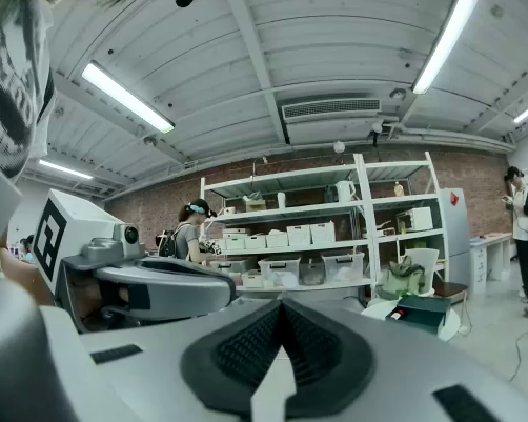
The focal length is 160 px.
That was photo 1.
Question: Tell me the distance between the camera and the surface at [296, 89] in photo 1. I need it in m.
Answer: 1.64

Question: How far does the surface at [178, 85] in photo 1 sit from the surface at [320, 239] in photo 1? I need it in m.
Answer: 2.33

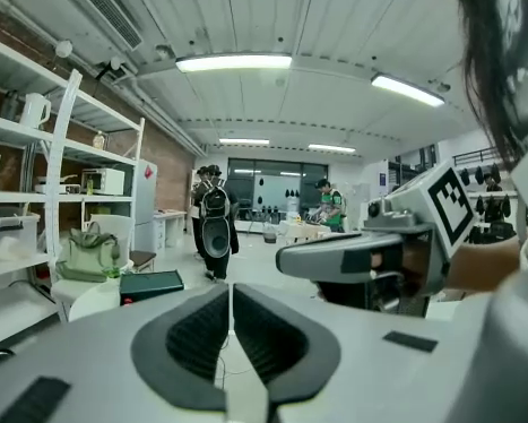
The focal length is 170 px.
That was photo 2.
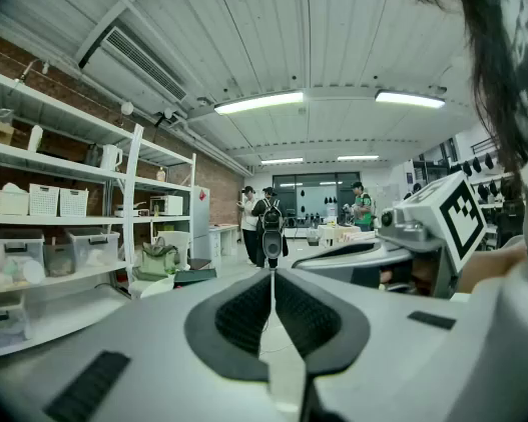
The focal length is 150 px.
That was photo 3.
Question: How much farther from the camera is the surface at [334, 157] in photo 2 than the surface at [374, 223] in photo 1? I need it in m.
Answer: 3.64

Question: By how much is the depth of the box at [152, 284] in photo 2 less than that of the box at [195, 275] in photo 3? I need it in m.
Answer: 0.29

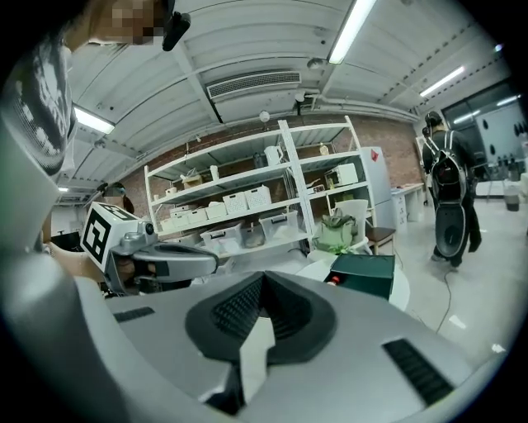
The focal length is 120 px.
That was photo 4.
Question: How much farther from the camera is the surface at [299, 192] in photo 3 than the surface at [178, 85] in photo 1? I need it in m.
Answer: 3.37

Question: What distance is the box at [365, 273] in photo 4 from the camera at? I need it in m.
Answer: 0.34

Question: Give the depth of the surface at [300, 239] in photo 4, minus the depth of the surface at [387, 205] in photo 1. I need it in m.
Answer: -0.40

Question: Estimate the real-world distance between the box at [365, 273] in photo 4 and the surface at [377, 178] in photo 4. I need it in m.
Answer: 1.73

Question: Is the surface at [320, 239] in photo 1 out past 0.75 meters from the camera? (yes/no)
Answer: Yes

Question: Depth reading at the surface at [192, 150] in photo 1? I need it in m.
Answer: 2.80

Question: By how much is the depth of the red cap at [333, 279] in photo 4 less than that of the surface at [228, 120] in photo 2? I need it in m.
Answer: 2.98

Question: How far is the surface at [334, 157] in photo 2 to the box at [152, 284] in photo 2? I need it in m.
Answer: 5.54

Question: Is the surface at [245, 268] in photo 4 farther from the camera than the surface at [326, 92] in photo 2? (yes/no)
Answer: No

